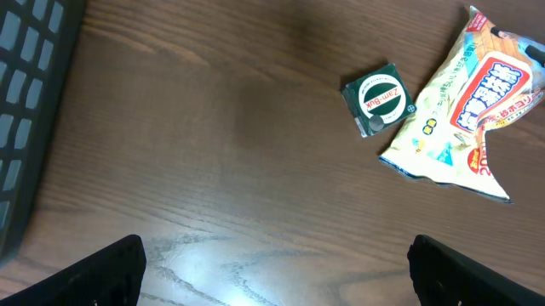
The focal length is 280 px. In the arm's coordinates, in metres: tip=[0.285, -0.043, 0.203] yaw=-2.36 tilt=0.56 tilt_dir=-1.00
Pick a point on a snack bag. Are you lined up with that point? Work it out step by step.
Snack bag: at (483, 89)
Where the gripper would land: (247, 201)
Offset right in the picture ≈ 0.242 m
Offset up in the picture ≈ 0.122 m
Picture right, in the arm's axes = (cos(yaw), sin(yaw)) = (cos(-2.36), sin(-2.36)) = (-0.710, -0.704)
Picture up, in the arm's axes = (-sin(yaw), cos(yaw)) = (0.704, -0.710)
Move = offset right × picture right + offset up × picture up = 0.242 × (-0.710, -0.704) + 0.122 × (0.704, -0.710) = (-0.086, -0.257) m
New position = tip + move = (0.285, -0.043) + (-0.086, -0.257) = (0.199, -0.300) m
Distance to move = √((-0.086)² + (-0.257)²) = 0.271 m
Lined up (within 0.02 m)? 0.271 ≥ 0.02, so no
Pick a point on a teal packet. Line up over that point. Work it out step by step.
Teal packet: at (375, 94)
Where the gripper would land: (247, 201)
Offset right in the picture ≈ 0.137 m
Offset up in the picture ≈ 0.119 m
Picture right, in the arm's axes = (cos(yaw), sin(yaw)) = (cos(-2.36), sin(-2.36)) = (-0.710, -0.704)
Picture up, in the arm's axes = (-sin(yaw), cos(yaw)) = (0.704, -0.710)
Move = offset right × picture right + offset up × picture up = 0.137 × (-0.710, -0.704) + 0.119 × (0.704, -0.710) = (-0.013, -0.181) m
New position = tip + move = (0.285, -0.043) + (-0.013, -0.181) = (0.272, -0.224) m
Distance to move = √((-0.013)² + (-0.181)²) = 0.181 m
Lined up to begin with (within 0.02 m)? 0.181 ≥ 0.02, so no
